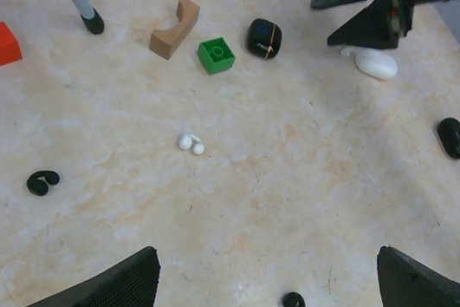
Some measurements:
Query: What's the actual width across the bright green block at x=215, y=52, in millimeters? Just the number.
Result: 38
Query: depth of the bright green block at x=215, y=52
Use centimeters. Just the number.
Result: 44.4
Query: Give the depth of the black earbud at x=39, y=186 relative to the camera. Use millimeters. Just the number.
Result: 331
